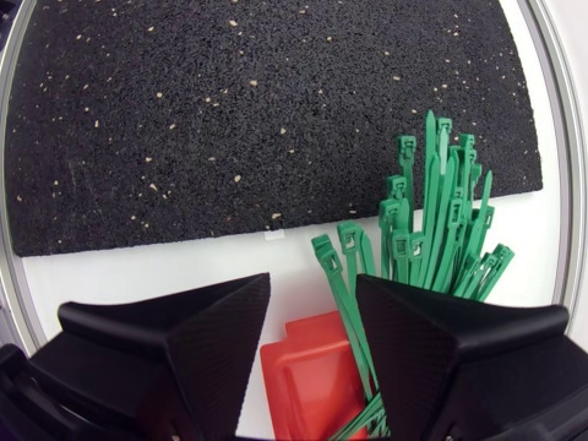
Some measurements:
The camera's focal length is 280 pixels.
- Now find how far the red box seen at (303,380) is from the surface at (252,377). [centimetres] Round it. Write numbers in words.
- five centimetres
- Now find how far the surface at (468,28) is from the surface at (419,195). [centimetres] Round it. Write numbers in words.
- twenty centimetres
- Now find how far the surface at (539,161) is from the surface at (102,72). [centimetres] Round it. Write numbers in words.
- forty-six centimetres
